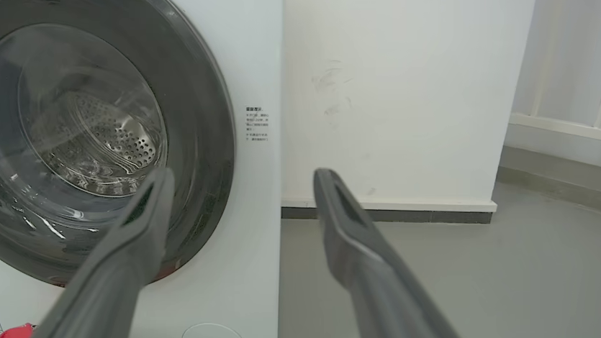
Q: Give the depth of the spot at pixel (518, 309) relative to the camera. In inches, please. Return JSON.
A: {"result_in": 35.3}
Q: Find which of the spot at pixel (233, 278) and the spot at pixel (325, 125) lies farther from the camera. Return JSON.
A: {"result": "spot at pixel (325, 125)"}
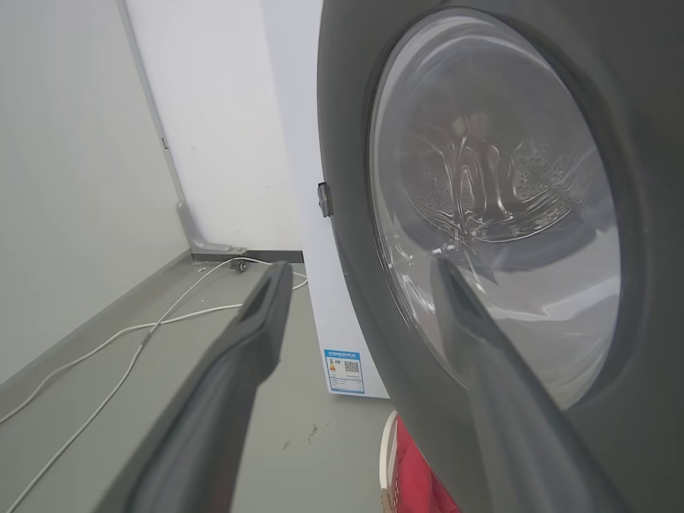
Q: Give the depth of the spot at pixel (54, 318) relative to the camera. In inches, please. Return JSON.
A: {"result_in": 36.6}
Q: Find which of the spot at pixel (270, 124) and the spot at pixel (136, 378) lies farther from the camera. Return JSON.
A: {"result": "spot at pixel (270, 124)"}
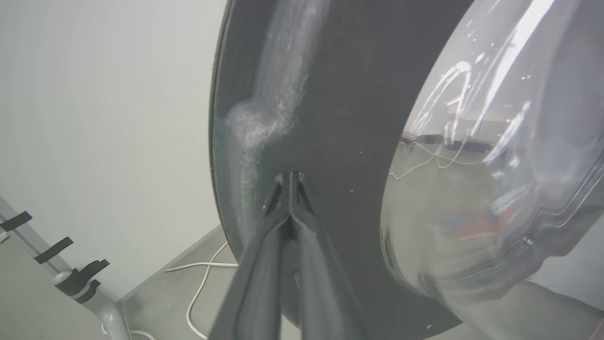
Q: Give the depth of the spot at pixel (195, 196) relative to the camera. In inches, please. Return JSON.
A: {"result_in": 29.1}
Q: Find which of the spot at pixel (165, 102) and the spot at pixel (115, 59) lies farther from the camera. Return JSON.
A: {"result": "spot at pixel (165, 102)"}
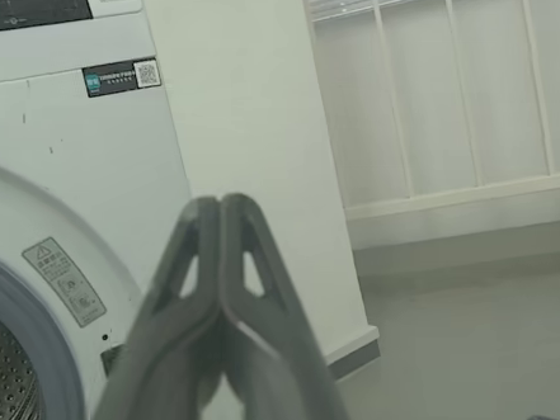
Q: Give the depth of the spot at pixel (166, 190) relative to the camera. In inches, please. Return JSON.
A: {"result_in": 20.9}
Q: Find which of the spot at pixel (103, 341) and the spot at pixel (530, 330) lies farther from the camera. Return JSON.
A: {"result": "spot at pixel (530, 330)"}
